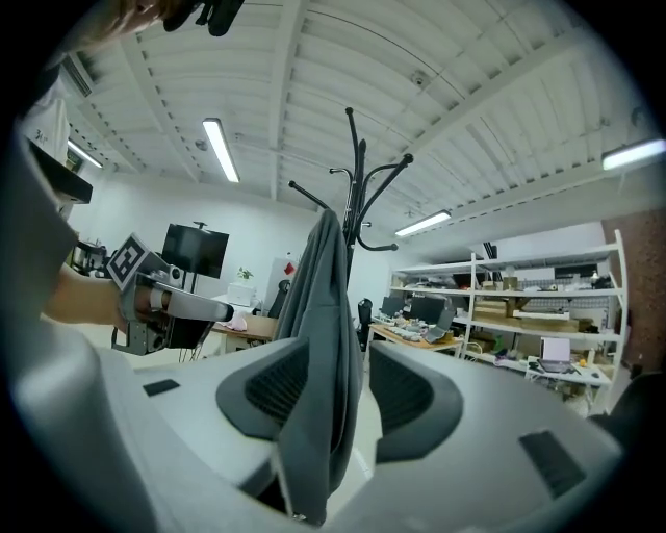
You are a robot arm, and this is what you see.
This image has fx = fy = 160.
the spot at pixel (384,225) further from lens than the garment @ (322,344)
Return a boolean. True
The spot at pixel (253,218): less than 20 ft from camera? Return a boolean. True
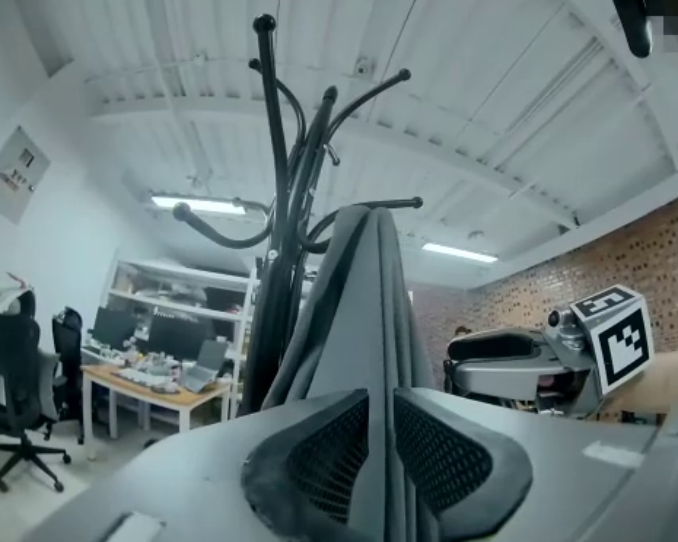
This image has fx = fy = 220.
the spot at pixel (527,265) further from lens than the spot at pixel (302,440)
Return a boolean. True
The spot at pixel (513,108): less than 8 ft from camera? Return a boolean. True
